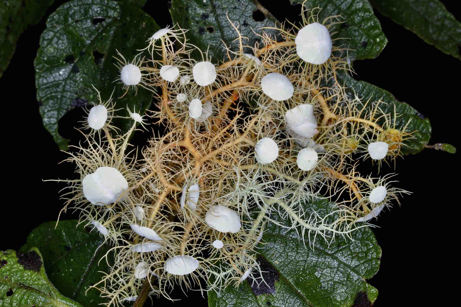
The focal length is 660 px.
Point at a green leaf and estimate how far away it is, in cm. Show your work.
Pixel: (389, 108)
Endpoints: (340, 73), (429, 140)
Size in pixels = √((429 − 340)² + (140 − 73)²) = 111 px
True size ≈ 2.1 cm
Depth = focal length × true size ÷ size in pixels = 660 × 2.1 ÷ 111 = 12.5 cm
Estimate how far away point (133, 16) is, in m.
0.131
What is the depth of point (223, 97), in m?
0.120
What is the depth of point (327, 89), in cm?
12.3
